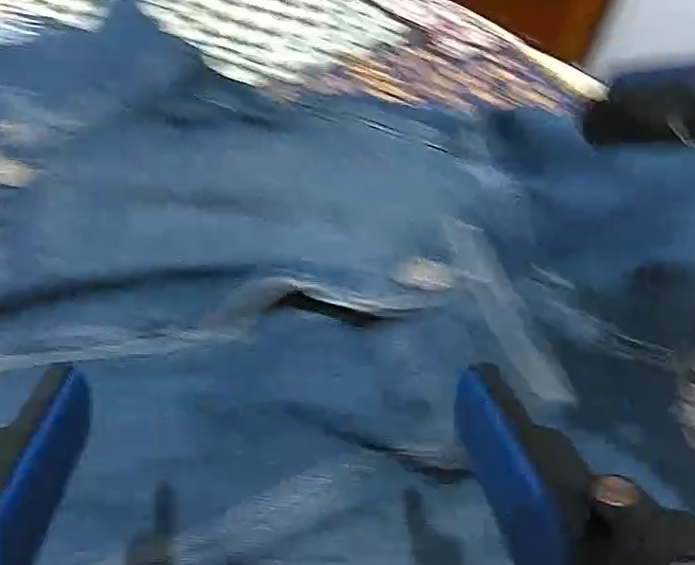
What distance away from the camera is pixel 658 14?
105.7cm

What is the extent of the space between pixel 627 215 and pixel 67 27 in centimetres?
34.3

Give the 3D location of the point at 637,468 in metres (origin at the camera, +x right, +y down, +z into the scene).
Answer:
(0.119, 0.077, 0.207)

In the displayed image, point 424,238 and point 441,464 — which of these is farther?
point 424,238

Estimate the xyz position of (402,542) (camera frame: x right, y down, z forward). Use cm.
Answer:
(2.2, 9.5, 19.7)

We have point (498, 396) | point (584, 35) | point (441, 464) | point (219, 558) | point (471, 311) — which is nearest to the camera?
point (498, 396)

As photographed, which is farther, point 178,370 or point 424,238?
point 424,238

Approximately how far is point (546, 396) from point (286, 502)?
120 mm

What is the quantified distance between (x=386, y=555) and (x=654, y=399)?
13.7cm

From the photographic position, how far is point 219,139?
0.30 m

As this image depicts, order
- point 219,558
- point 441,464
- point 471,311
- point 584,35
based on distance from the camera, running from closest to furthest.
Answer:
1. point 219,558
2. point 441,464
3. point 471,311
4. point 584,35

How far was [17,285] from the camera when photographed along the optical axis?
23.0cm

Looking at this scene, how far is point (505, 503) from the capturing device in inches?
3.70

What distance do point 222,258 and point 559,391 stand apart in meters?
0.17

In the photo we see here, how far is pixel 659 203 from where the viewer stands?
0.30 meters

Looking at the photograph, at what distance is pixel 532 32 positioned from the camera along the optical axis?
5.020 feet

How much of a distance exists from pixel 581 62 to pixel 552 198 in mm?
1173

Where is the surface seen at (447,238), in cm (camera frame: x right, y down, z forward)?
(5.2, -2.2, 29.8)

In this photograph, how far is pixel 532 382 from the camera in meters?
0.25

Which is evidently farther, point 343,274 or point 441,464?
point 343,274

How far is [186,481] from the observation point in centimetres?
21.1

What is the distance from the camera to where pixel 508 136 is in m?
0.33

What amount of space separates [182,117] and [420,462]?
0.22 metres
